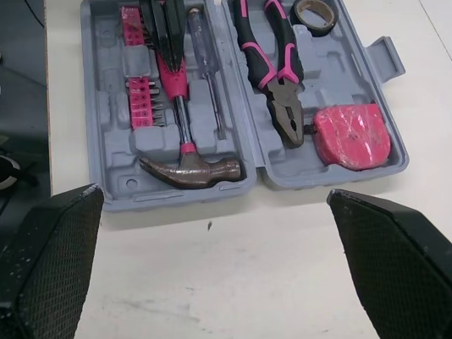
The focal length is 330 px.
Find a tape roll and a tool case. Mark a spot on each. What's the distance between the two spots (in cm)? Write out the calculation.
Tape roll: at (308, 4), depth ≈ 31.9 cm
Tool case: at (346, 72), depth ≈ 30.1 cm
Gap in the image plane ≈ 7.7 cm
Depth gap = 31.9 - 30.1 = 1.8 cm
Straight-line distance = √(gap in the image plane² + depth gap²) = √(7.7² + 1.8²) = 7.9 cm
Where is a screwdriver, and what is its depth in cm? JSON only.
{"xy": [203, 46], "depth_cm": 28.7}
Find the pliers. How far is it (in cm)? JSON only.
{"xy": [278, 84], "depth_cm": 27.4}
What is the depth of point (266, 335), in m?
0.229
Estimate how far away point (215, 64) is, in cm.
27.9
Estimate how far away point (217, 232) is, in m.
0.249
